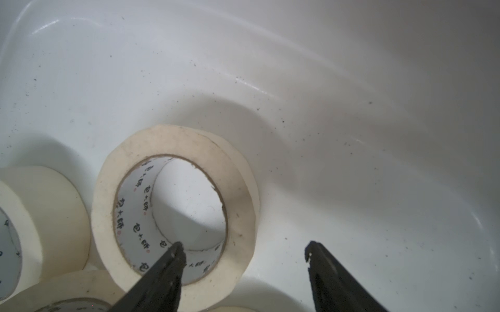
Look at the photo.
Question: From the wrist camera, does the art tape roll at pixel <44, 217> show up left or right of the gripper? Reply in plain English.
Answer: Left, no doubt.

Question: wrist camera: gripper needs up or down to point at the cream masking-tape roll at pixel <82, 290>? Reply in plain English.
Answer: Move the hand down.

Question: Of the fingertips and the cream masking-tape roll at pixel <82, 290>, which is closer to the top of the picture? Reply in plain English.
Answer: The fingertips are closer to the top edge than the cream masking-tape roll at pixel <82, 290>.

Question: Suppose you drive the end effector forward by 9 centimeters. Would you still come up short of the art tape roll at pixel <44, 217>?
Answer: Nope.

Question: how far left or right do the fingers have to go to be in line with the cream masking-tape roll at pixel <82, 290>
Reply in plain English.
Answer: Something like 12.4 centimeters left.

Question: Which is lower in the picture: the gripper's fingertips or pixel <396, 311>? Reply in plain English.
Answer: In the picture, pixel <396, 311> appears lower than the gripper's fingertips.

